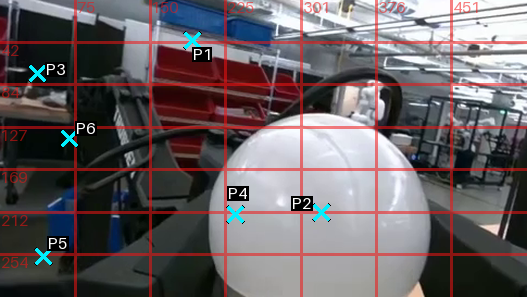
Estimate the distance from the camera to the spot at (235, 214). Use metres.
0.08 m.
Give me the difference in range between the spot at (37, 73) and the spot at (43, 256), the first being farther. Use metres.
1.18 m.
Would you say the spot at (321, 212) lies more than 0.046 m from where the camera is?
Yes.
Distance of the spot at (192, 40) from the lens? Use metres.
3.31 m.
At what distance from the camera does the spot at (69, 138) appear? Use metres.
3.13 m.
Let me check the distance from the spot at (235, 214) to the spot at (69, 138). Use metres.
3.48 m.
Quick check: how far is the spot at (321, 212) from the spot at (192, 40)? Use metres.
3.45 m.
